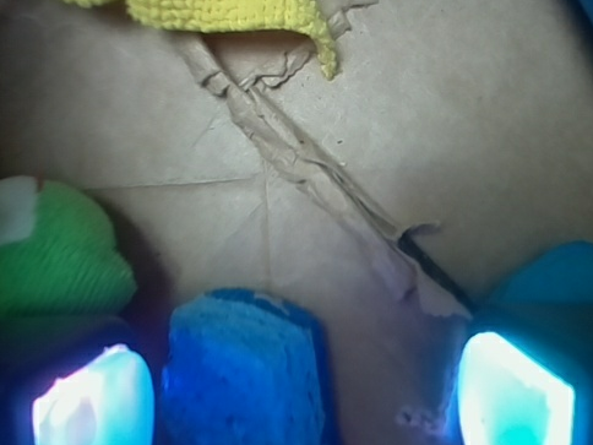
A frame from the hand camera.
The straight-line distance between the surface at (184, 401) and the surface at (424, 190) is 67mm.
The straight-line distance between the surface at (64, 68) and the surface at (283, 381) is 91mm.
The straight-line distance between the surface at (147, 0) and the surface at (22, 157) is 55mm.
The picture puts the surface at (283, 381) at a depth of 75mm.
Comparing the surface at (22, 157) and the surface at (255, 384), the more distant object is the surface at (22, 157).
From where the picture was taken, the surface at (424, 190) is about 91mm away.
